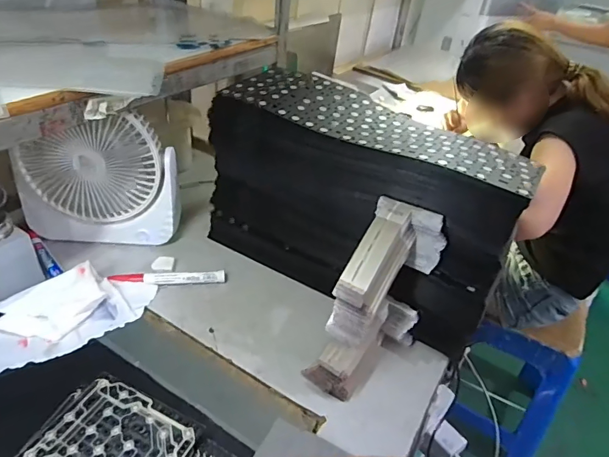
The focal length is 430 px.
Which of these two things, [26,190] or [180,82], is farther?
[26,190]

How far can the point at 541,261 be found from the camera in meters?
1.044

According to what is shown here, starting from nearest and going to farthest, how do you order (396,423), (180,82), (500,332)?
(396,423) < (180,82) < (500,332)

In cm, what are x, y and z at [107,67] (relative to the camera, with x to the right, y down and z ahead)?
(-19.5, -15.9, 42.5)

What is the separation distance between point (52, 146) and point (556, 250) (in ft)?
3.387

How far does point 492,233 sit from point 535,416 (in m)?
1.051

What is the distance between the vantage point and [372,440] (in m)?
0.413

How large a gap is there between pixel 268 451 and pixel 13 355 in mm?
283

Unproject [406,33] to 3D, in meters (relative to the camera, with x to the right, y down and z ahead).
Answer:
(0.447, -0.854, 1.877)

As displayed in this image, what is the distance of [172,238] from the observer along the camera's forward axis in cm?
60.6

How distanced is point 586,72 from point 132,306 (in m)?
0.964

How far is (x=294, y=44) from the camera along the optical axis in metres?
1.270

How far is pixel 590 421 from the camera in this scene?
5.124 feet

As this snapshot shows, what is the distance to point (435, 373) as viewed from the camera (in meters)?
0.488

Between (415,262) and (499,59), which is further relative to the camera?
(499,59)

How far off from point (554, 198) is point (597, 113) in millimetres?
236

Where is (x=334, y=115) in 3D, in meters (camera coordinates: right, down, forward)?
(0.035, -0.135, 0.513)

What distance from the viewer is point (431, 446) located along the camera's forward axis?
0.827 m

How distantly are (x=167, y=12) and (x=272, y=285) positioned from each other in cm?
50.4

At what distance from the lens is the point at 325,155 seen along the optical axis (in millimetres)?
479

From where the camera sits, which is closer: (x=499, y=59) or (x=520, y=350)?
(x=499, y=59)

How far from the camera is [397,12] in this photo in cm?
173.3

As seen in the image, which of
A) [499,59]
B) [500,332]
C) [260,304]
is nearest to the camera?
[260,304]
